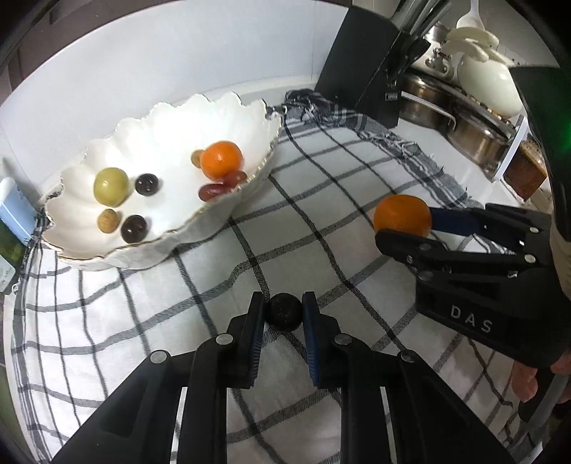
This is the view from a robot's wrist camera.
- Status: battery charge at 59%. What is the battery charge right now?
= The battery charge is at 59%.
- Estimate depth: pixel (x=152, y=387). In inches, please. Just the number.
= 1.9
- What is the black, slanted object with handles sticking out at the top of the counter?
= A knife block
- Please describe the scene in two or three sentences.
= A robot or hand-held gripper is working over a kitchen counter covered with a checked cloth. A scalloped dish with several small fruits sits on the left, and pots and a dark block stand at the back. Part of a person's hand shows at the right edge.
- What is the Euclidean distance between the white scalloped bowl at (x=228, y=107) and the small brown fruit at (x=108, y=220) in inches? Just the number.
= 8.1
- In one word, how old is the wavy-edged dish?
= Unknown
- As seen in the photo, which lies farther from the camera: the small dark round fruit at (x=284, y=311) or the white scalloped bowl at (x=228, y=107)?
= white scalloped bowl
